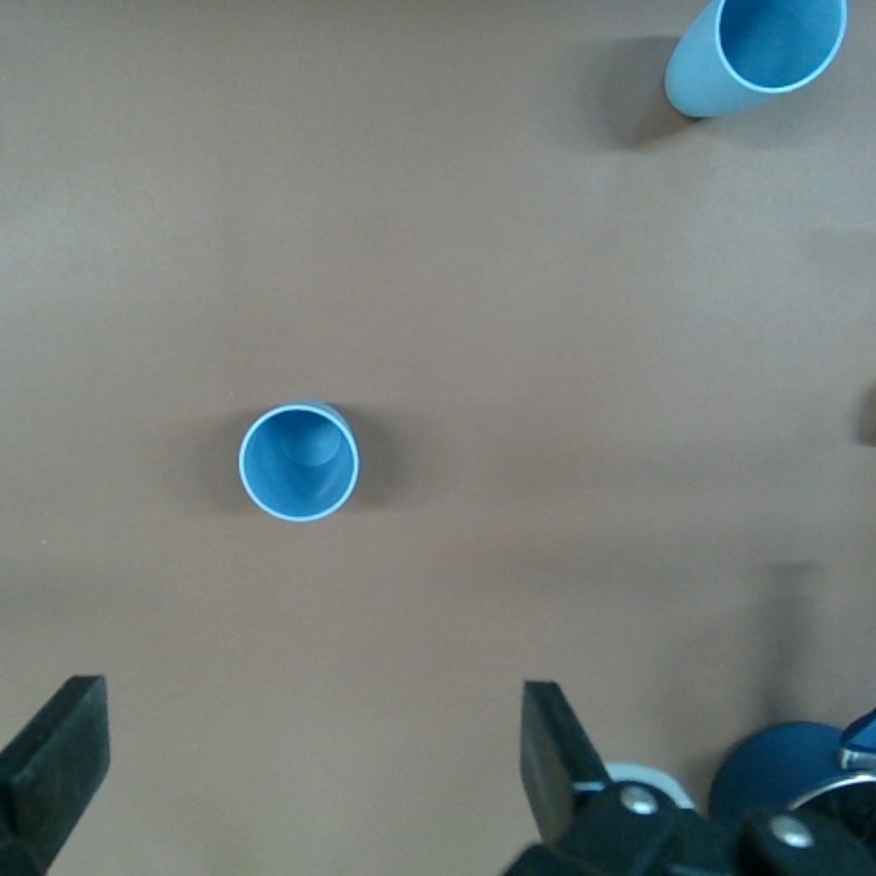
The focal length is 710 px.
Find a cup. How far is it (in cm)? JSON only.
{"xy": [747, 53], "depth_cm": 50.0}
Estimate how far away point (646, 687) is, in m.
0.613
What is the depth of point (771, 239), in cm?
54.2
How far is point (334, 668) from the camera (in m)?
0.608
